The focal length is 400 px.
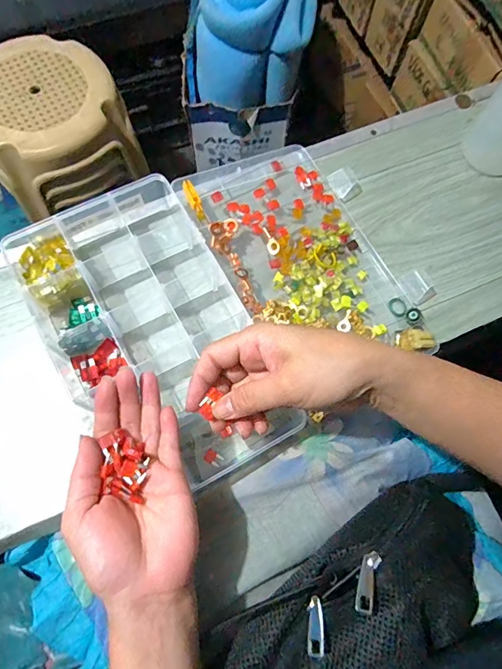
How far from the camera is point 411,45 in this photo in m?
0.818

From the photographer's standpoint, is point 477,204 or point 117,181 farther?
point 117,181

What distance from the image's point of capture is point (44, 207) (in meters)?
0.909

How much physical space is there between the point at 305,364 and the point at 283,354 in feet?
0.056

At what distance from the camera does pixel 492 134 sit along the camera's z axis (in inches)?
17.76

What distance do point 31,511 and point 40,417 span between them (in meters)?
0.083

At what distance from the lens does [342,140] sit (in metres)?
0.488

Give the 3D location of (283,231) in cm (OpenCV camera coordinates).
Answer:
(3.3, -10.3, 41.9)

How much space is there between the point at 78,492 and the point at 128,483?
0.032 m

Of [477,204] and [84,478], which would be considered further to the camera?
[477,204]

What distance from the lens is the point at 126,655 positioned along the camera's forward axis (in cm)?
23.2

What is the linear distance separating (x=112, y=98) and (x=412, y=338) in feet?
2.675

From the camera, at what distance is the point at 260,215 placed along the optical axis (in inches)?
16.69

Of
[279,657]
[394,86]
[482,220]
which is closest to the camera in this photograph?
[279,657]

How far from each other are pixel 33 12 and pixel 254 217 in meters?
1.012

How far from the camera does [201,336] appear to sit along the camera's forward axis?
0.397 meters

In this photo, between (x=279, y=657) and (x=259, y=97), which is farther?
(x=259, y=97)

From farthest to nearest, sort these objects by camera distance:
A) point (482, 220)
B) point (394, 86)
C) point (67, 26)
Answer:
1. point (67, 26)
2. point (394, 86)
3. point (482, 220)

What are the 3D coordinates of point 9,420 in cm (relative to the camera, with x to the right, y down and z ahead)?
(-22.2, 8.0, 36.1)

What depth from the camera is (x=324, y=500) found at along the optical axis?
1.089 feet

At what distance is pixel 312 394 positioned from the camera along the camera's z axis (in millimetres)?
251

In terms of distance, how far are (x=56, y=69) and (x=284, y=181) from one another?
2.341 feet

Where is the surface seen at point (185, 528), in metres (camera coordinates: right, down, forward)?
(-0.043, 0.129, 0.257)
